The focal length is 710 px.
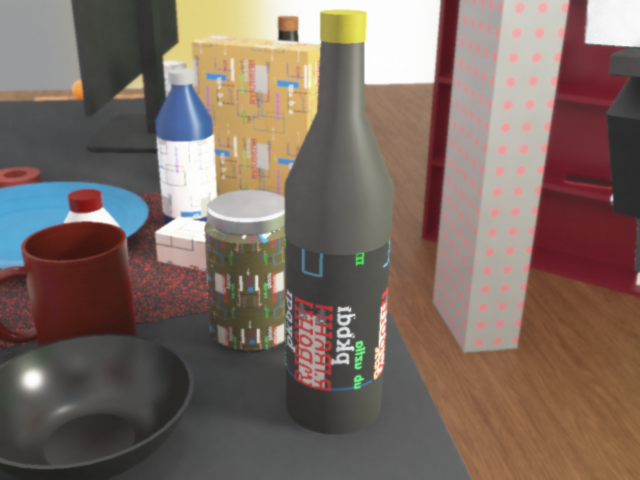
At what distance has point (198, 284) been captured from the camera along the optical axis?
750mm

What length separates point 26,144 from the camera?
1203mm

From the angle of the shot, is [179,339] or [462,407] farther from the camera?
[462,407]

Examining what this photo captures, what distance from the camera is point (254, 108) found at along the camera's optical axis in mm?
903

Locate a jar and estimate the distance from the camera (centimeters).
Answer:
(246,269), 59.4 centimeters

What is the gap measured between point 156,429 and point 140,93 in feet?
15.451

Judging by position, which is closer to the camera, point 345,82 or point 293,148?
point 345,82

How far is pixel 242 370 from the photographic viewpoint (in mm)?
610

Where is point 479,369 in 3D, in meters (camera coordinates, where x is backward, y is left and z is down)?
(-1.949, -0.438, 0.355)

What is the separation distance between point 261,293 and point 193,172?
0.966 ft

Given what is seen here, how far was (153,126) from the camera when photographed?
1.232 meters

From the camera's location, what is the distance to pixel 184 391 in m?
0.520

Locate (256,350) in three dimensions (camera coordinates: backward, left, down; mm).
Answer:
(-629, 56, 98)

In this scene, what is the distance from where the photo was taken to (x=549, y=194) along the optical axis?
256.3 centimetres

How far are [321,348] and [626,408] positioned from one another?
1.550m

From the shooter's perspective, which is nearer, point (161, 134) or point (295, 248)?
point (295, 248)

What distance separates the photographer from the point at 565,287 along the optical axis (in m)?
2.394

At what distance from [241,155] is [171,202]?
0.123 metres
